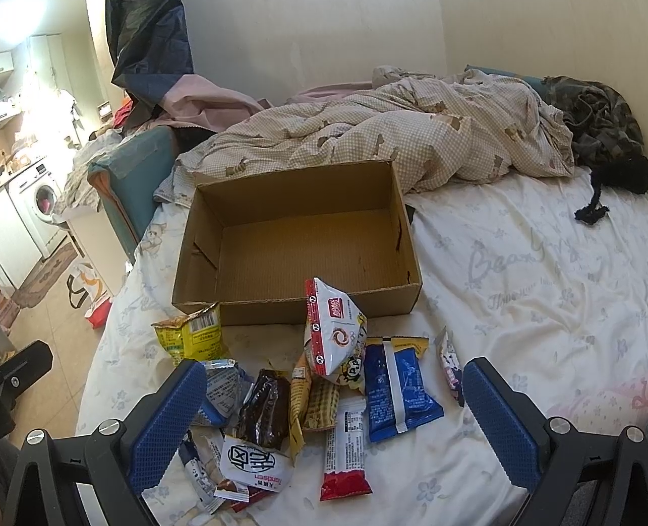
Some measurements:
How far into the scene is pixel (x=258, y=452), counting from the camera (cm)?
24

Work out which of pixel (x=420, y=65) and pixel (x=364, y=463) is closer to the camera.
pixel (x=364, y=463)

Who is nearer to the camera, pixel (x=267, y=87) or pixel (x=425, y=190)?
pixel (x=425, y=190)

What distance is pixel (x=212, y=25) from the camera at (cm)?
130

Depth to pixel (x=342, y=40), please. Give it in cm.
145

